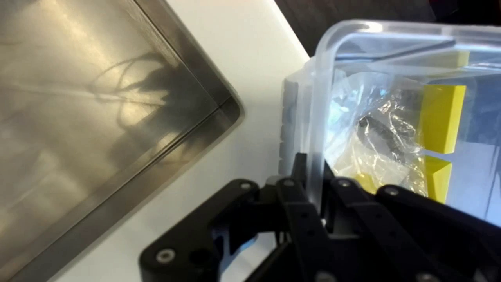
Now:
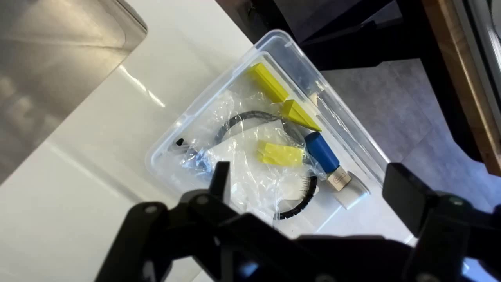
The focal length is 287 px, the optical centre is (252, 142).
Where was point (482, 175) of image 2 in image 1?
hidden
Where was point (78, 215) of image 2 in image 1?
out of view
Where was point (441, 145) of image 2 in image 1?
hidden
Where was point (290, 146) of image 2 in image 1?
hidden
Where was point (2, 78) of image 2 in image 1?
[12, 133]
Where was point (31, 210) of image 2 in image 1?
out of view
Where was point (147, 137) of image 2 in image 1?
hidden
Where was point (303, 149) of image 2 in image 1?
hidden
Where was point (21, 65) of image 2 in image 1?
[41, 118]
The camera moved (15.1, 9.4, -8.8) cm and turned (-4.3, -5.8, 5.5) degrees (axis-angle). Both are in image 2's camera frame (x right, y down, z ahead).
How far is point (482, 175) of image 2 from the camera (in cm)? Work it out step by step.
Same point in image 1: hidden, so can't triangulate
Depth ≈ 153.9 cm
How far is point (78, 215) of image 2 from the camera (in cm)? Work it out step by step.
Same point in image 1: out of view, so can't triangulate
Depth ≈ 38.3 cm
